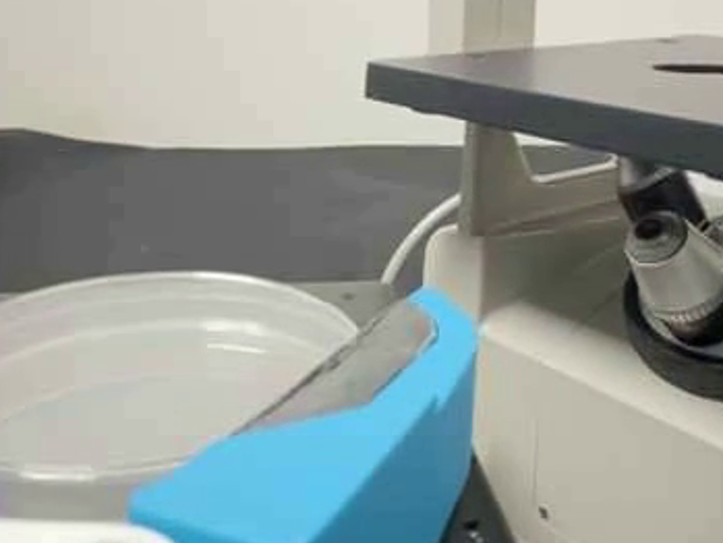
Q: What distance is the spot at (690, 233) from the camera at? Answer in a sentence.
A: In this image, the depth of the spot at (690, 233) is roughly 213 mm.
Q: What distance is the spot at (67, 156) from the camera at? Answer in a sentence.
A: In this image, the depth of the spot at (67, 156) is roughly 596 mm.
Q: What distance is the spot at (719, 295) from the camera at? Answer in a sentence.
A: In this image, the depth of the spot at (719, 295) is roughly 213 mm.
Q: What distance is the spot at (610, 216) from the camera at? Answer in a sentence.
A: In this image, the depth of the spot at (610, 216) is roughly 293 mm.
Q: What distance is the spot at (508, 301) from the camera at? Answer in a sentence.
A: In this image, the depth of the spot at (508, 301) is roughly 278 mm.
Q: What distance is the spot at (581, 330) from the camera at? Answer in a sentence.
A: In this image, the depth of the spot at (581, 330) is roughly 262 mm.
